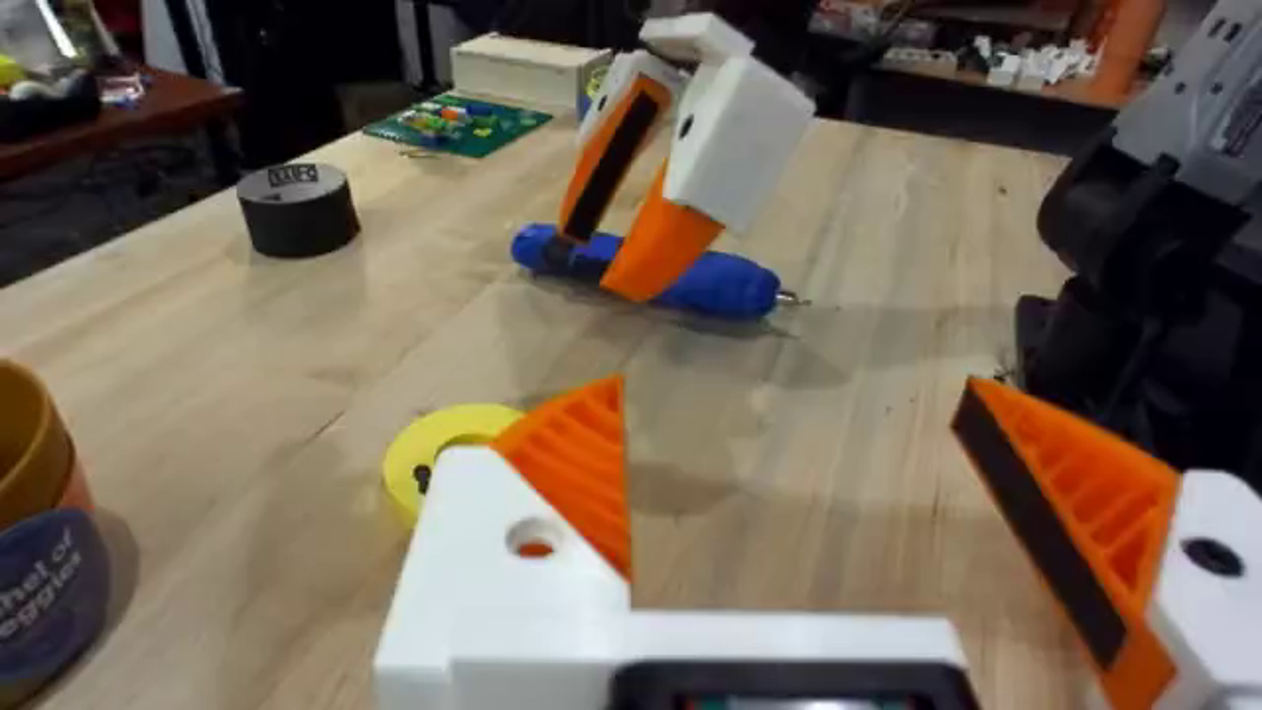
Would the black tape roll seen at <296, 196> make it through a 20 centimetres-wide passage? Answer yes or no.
yes
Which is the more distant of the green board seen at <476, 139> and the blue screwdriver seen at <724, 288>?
green board
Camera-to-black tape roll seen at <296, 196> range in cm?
58.6
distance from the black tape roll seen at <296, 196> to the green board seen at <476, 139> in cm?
28.3
